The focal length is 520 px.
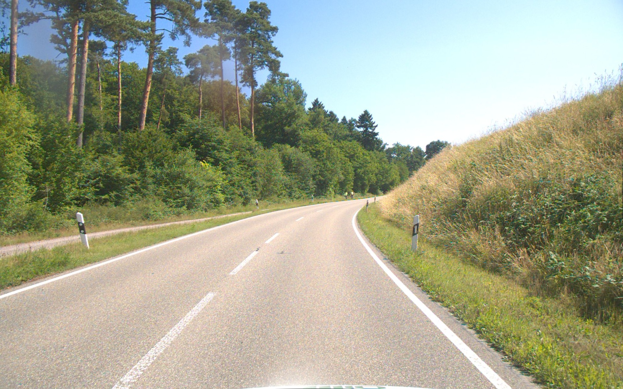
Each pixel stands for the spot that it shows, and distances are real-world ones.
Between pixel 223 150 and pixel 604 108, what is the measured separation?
155 ft

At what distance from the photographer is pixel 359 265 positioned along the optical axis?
11246 mm

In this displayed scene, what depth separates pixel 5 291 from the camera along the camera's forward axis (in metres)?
7.99

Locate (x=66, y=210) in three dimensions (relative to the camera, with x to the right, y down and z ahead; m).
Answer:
(-14.53, 1.04, 30.45)

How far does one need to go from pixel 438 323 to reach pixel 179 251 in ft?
28.2

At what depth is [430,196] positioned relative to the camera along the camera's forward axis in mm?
23483

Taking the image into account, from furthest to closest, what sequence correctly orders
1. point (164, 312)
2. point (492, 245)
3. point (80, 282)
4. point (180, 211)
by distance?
1. point (180, 211)
2. point (492, 245)
3. point (80, 282)
4. point (164, 312)

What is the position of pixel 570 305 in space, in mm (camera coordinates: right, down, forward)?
(3370, 1441, 6957)

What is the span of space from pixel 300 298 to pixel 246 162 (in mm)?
57059

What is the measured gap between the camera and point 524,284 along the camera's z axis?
888cm

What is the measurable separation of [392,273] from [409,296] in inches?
88.2

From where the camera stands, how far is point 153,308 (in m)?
6.92

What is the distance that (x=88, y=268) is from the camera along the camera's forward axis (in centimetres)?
1040

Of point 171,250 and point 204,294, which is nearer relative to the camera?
point 204,294

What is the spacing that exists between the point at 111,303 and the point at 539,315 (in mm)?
5586

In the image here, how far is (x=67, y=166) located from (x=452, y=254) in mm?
25725

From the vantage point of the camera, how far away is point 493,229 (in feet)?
41.1

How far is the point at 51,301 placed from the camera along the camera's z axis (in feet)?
24.3

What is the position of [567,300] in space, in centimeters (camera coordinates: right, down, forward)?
(363, 150, 760)

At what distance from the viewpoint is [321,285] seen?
8.78m

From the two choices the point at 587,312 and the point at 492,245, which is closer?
the point at 587,312

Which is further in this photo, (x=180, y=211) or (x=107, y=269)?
(x=180, y=211)

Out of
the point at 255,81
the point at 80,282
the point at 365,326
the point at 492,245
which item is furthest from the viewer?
the point at 255,81
